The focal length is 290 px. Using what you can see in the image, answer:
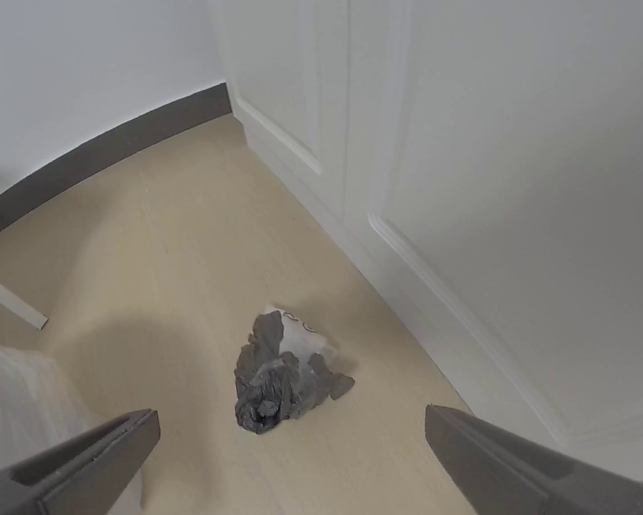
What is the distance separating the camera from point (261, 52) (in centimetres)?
35.3

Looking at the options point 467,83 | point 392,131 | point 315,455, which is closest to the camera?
point 467,83

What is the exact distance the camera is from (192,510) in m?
0.26

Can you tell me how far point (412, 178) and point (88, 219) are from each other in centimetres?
67.5

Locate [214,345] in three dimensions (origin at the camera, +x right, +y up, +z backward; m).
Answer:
(-0.150, -0.125, -0.387)

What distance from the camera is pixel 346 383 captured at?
0.30 metres

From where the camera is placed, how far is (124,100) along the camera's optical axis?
1.902 ft

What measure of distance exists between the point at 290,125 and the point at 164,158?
450 mm

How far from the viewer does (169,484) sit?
0.27m

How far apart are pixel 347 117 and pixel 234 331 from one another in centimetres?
31.4

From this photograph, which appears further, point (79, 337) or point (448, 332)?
point (79, 337)

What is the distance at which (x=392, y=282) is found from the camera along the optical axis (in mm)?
376

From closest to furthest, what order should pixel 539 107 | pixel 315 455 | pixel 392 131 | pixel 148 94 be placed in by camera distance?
1. pixel 539 107
2. pixel 392 131
3. pixel 315 455
4. pixel 148 94

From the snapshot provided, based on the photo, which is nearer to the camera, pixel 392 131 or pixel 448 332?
pixel 392 131

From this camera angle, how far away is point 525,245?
17.4 centimetres

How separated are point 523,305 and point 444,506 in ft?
0.88

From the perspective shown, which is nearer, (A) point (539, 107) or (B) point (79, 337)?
(A) point (539, 107)

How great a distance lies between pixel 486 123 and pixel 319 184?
10.57 inches

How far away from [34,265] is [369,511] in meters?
0.77

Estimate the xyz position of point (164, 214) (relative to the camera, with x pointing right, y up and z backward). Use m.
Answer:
(-0.317, 0.089, -0.541)

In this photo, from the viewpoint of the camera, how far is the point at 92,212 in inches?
21.83

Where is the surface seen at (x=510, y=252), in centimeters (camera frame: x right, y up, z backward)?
(13.2, 0.5, -18.8)

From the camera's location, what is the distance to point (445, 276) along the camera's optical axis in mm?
265
